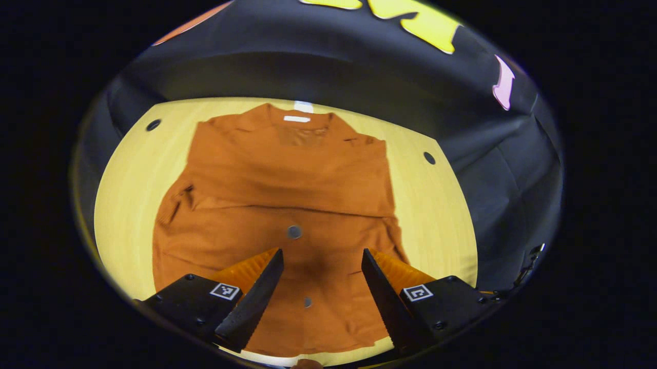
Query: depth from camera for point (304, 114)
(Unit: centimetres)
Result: 33.2 centimetres.
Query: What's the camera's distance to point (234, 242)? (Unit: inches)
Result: 7.1 inches.
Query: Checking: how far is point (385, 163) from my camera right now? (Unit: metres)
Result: 0.310 metres.
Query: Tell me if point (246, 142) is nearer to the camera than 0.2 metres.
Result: No.
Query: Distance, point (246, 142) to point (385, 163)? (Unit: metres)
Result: 0.268 metres.
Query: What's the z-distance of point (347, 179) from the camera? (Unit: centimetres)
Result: 26.9 centimetres.
